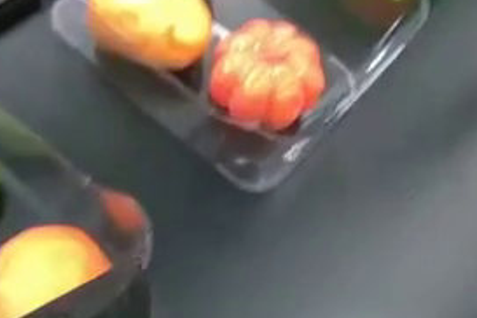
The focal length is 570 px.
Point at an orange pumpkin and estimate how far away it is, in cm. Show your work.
Pixel: (264, 76)
Edge pixels: (213, 59), (323, 87)
Apparent size = √((323 − 213)² + (87 − 59)²) = 114 px
Actual size ≈ 8.0 cm
Distance from the camera = focal length × actual size / apparent size = 570 × 8.0 / 114 = 40.0 cm
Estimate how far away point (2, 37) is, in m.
0.429
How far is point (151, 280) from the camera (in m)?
0.377
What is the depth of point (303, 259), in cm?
40.3
